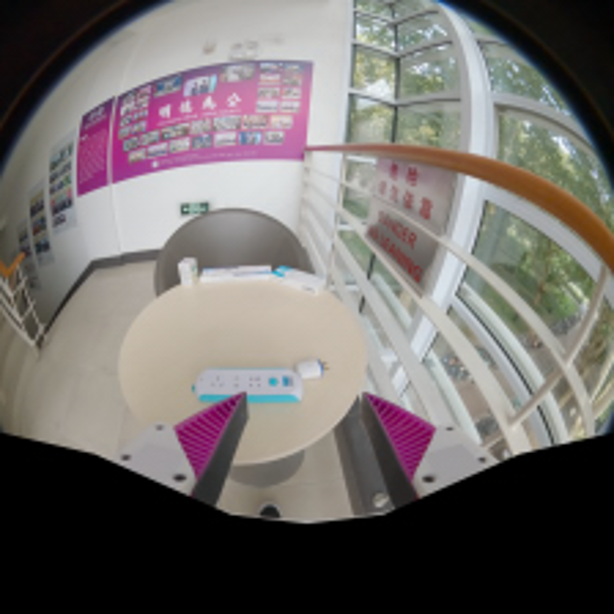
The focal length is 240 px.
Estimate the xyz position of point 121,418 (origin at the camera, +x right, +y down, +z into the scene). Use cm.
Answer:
(-107.9, 65.2, 94.4)

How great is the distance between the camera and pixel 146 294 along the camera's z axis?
1.891 m

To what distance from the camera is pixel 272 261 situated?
1.290 meters

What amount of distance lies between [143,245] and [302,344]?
2.740m

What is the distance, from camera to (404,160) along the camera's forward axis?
0.521m

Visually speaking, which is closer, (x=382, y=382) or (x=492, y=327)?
(x=382, y=382)

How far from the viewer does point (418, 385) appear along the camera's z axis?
0.529 m

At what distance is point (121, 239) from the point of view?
216.3 centimetres

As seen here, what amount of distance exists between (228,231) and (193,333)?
0.873 metres

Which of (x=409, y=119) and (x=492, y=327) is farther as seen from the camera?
(x=409, y=119)

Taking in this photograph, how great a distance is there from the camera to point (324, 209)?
237.9 cm

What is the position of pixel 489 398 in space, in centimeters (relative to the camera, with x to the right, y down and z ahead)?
(31.1, 15.9, 29.5)

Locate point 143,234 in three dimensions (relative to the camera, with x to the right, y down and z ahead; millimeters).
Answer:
(-1900, -834, 2215)

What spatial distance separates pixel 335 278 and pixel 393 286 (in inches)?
76.17

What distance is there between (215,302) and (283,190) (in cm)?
201.7

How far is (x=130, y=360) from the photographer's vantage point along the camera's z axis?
0.416 meters

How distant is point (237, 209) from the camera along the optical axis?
4.099 ft

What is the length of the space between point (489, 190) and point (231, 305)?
5.084 feet

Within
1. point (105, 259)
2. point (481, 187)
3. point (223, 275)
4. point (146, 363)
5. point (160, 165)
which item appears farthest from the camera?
point (105, 259)

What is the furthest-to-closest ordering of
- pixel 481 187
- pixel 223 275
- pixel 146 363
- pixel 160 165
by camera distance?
pixel 160 165, pixel 481 187, pixel 223 275, pixel 146 363

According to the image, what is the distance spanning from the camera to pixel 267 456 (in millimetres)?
317

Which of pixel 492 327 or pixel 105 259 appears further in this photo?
pixel 105 259

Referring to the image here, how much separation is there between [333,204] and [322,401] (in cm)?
113.9
